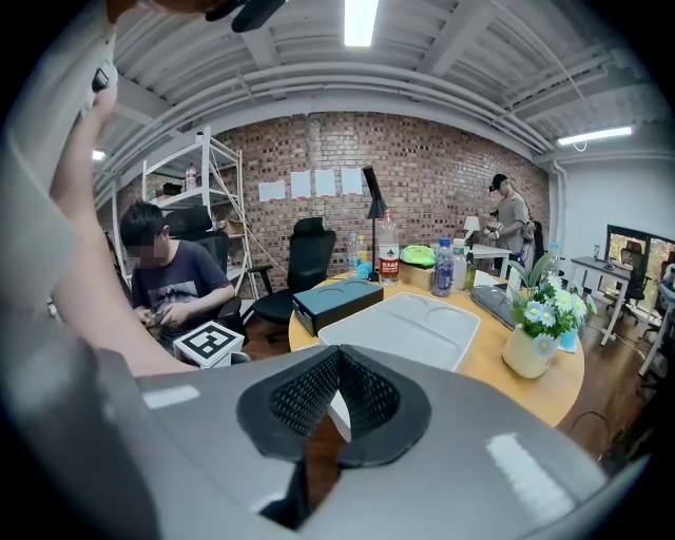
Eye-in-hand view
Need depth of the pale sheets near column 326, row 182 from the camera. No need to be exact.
1.5 m
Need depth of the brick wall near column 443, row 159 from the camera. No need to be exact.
1.5 m
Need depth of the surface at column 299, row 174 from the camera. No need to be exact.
1.5 m
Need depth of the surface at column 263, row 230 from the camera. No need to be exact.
1.7 m
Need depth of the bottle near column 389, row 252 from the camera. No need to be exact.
0.6 m
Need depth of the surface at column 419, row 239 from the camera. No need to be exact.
1.7 m
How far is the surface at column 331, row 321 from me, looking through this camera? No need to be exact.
0.4 m
